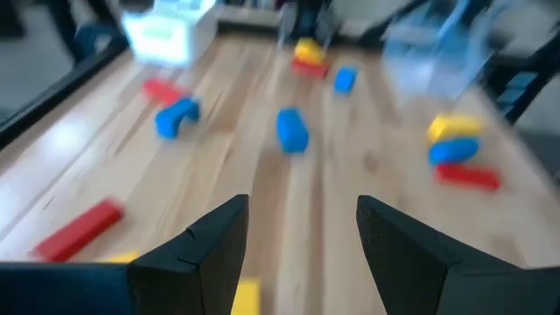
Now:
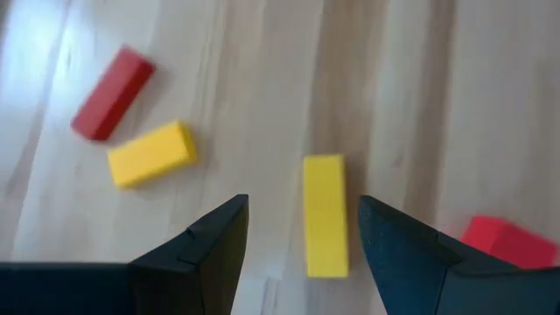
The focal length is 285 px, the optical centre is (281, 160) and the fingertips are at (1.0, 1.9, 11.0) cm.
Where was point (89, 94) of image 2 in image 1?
[62, 228]
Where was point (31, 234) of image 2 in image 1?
out of view
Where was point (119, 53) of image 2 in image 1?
[101, 201]
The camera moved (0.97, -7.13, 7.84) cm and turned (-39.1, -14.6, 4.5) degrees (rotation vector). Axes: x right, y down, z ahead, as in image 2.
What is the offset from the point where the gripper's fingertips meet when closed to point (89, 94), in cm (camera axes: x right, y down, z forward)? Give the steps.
Match in image 1: (62, 228)
Lens distortion: small
With the camera's turn undone = (62, 228) rotated by (39.1, 14.6, -4.5) degrees = (151, 41)
Parallax in x = 151 - 89 = 62 px
Pixels from centre = 151 - 281 = -130 px
Depth = (focal length * move right - pixels from centre * move ahead) / parallax = (285 * 0.97 - (-130) * 7.84) / 62 = (276.45 - (-1019.2)) / 62 = 1295.65 / 62 = 20.9 cm
Right of the camera ≈ -14.3 cm
Down from the camera ≈ -4.9 cm
Offset = (right, down, depth) - fingertips = (-14.3, -4.9, 20.9) - (1.0, 1.9, 11.0) = (-15.3, -6.8, 9.9) cm
Would the fingertips close on that exact spot? no
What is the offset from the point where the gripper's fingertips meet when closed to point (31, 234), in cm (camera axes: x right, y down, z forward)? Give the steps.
Match in image 1: out of view, so can't triangulate
Estimated depth ≈ 22.7 cm
Right of the camera ≈ -20.3 cm
Down from the camera ≈ 6.1 cm
Offset = (right, down, depth) - fingertips = (-20.3, 6.1, 22.7) - (1.0, 1.9, 11.0) = (-21.3, 4.2, 11.7) cm
Would the fingertips close on that exact spot? no
